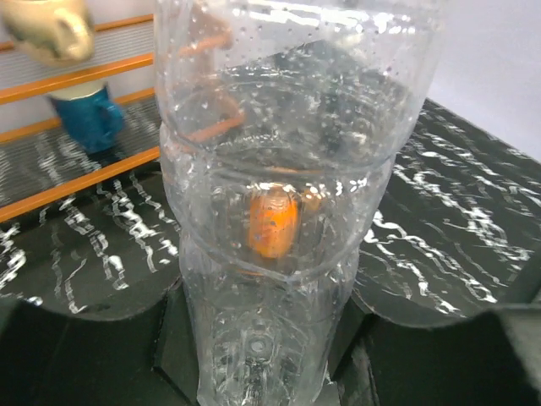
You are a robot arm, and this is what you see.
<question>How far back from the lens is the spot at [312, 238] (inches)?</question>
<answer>3.6 inches.</answer>
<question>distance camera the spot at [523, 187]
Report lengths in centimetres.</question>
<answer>61.7 centimetres.</answer>
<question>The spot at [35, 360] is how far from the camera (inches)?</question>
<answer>1.6 inches.</answer>
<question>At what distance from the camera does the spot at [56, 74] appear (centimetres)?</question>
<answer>44.6 centimetres.</answer>
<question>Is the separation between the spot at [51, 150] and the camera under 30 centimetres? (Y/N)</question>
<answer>N.</answer>
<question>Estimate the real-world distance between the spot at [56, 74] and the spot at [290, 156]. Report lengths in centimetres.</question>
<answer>49.8 centimetres.</answer>
